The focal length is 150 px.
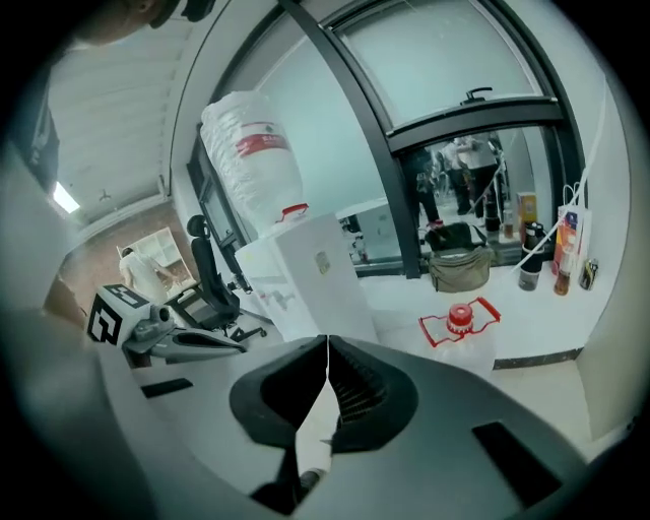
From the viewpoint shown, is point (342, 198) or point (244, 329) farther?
point (244, 329)

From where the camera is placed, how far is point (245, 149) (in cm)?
34.2

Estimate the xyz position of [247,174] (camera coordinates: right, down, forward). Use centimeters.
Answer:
(-22.6, -24.2, 36.9)

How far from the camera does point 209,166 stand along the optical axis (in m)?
1.39

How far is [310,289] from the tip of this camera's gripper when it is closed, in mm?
307

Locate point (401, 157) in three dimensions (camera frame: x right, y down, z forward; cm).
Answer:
(36.4, -50.3, 62.9)

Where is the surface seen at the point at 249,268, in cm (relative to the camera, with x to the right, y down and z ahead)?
(-26.4, 2.9, 48.2)

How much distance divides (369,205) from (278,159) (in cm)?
57.1

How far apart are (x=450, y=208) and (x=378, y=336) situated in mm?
797

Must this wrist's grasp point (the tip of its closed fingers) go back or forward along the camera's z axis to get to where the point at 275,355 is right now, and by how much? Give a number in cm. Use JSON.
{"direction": "back", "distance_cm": 3.0}

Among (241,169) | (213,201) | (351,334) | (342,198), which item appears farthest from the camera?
(213,201)

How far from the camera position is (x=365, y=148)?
67.3 centimetres

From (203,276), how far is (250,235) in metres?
0.80

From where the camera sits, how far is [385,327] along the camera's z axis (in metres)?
0.69

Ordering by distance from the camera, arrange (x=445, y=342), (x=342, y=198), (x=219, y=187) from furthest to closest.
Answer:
(x=219, y=187), (x=342, y=198), (x=445, y=342)

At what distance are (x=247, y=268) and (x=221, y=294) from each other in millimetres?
867

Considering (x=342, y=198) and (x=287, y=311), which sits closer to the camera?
(x=287, y=311)

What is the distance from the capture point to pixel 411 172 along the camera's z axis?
2.204 ft

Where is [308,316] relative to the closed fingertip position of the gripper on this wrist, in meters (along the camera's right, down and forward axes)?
(-0.047, 0.103, 0.299)

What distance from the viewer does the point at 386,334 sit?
0.70 m

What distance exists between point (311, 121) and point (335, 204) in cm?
54.1

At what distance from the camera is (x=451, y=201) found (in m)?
0.66

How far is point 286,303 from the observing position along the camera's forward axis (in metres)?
0.44

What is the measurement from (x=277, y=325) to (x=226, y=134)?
27.30 inches

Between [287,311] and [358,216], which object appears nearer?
[287,311]

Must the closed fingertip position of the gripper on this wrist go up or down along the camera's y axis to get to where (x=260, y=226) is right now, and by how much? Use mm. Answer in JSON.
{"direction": "up", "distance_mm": 160}

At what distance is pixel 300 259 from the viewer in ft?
1.29
